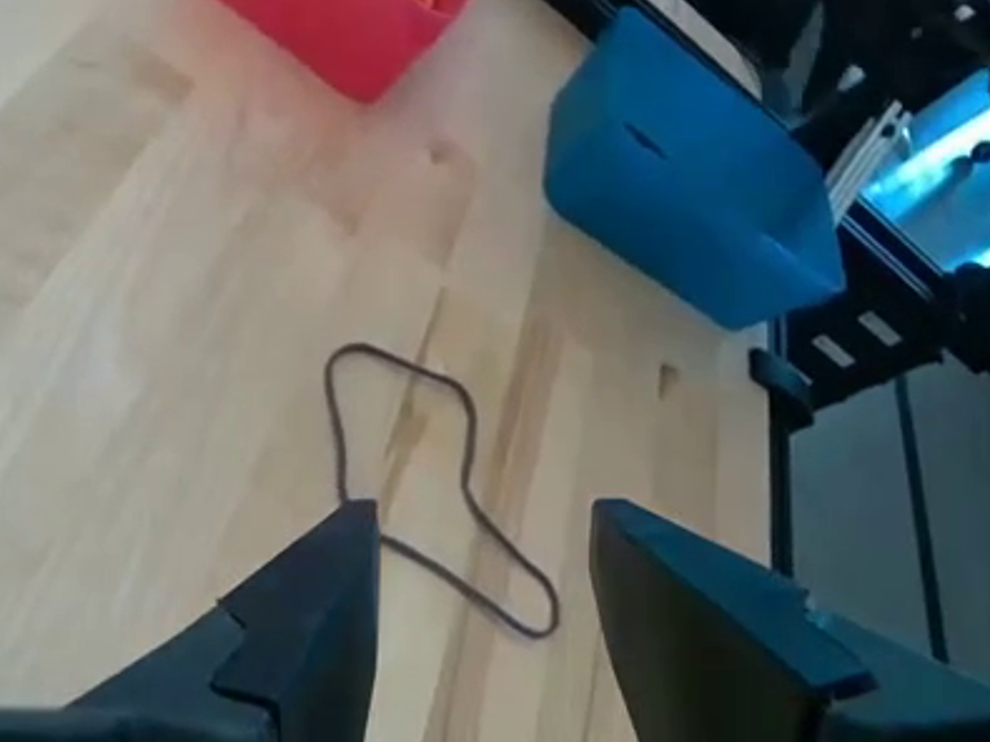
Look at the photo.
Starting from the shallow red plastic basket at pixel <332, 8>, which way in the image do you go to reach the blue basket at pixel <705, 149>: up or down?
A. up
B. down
B
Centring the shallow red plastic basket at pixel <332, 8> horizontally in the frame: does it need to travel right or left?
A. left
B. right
B
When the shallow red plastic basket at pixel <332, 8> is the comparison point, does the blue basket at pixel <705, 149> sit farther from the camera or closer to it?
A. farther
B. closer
A
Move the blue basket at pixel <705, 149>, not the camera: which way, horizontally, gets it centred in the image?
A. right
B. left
B
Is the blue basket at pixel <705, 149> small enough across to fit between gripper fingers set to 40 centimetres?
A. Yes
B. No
A
